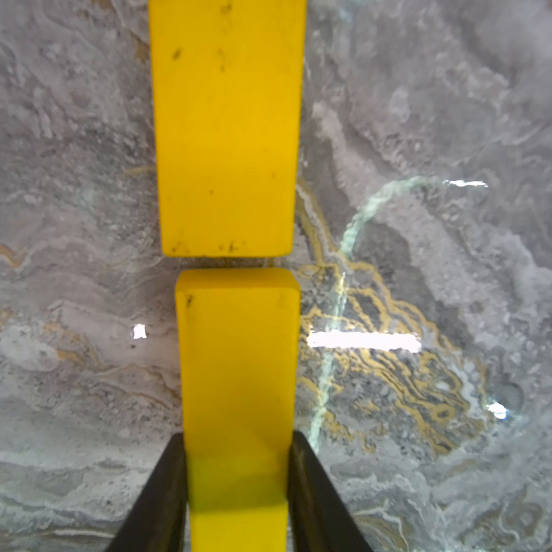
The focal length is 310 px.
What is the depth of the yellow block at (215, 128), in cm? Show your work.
Real size ≈ 2.9 cm
Opposite edges: (155, 128), (298, 128)
Apparent size = 298 − 155 = 143 px
Depth = focal length × real size ÷ apparent size = 310 × 2.9 ÷ 143 = 6.3 cm
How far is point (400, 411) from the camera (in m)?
0.10
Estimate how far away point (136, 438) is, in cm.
10.1
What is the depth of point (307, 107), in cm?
7.6
